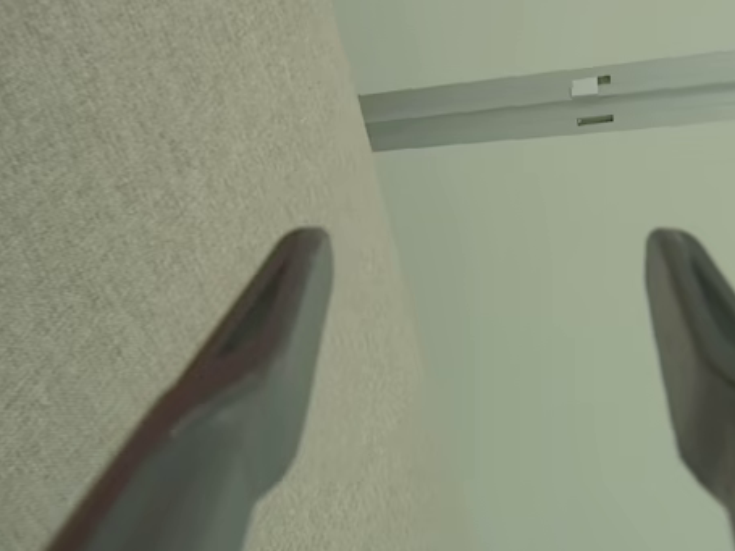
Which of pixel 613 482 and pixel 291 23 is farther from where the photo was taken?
pixel 613 482

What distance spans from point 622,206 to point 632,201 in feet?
0.036

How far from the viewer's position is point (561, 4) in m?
0.620

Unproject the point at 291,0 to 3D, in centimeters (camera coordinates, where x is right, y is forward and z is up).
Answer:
(-3.1, 32.2, 11.3)

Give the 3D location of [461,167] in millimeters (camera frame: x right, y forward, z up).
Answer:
(90, 746, 104)

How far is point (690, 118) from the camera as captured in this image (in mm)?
654

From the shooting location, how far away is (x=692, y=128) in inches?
25.99

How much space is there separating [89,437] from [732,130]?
0.616m

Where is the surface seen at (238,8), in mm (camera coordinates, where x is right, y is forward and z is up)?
(-45, 277, 94)

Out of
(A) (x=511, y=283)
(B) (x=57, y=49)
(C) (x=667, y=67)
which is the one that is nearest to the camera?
(B) (x=57, y=49)

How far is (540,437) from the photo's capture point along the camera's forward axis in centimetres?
93.2

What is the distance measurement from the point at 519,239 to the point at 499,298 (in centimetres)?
7.7

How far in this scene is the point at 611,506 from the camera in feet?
3.092

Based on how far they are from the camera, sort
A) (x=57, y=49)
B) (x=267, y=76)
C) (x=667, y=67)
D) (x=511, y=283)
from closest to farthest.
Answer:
(x=57, y=49) → (x=267, y=76) → (x=667, y=67) → (x=511, y=283)

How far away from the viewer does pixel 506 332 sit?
2.794ft

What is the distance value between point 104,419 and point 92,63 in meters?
0.087

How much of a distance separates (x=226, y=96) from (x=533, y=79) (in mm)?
465

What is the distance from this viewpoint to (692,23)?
0.600m

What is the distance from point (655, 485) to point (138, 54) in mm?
874

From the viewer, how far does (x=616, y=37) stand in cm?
62.5

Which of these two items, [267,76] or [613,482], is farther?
[613,482]

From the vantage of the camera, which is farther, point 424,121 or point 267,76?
point 424,121

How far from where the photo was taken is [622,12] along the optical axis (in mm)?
610
